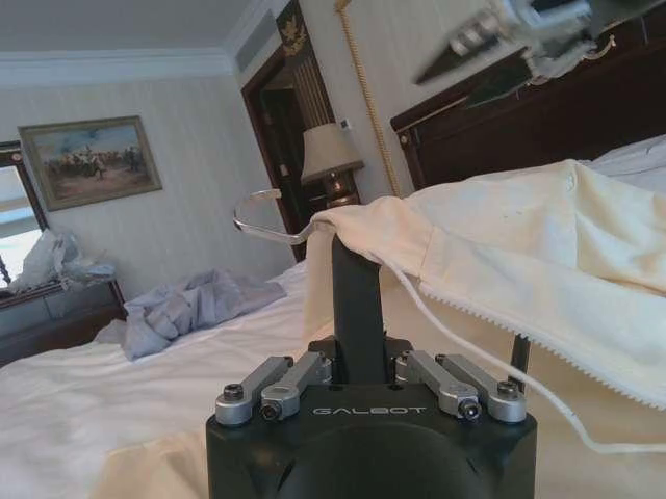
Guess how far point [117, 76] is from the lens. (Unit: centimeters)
I'd say 316.2 centimeters.
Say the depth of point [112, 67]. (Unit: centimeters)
About 314.9 centimeters from the camera.
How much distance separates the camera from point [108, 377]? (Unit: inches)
Roughly 29.6 inches.
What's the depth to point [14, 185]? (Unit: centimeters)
Approximately 271.7 centimeters.
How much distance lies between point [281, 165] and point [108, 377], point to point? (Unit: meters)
It's about 3.147 meters.
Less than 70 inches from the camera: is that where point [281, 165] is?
no
